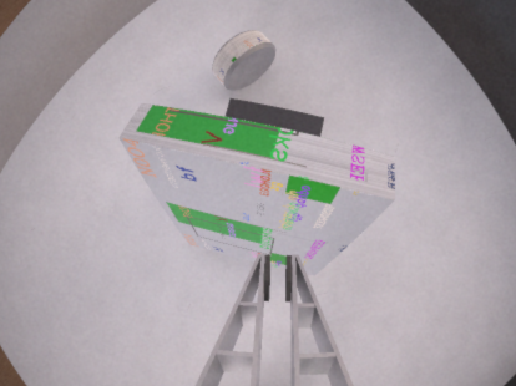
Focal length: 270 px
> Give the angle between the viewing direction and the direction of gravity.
around 6°
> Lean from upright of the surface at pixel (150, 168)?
around 28°
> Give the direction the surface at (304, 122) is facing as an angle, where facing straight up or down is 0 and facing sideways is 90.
around 0°
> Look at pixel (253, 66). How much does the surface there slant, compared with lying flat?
around 90°
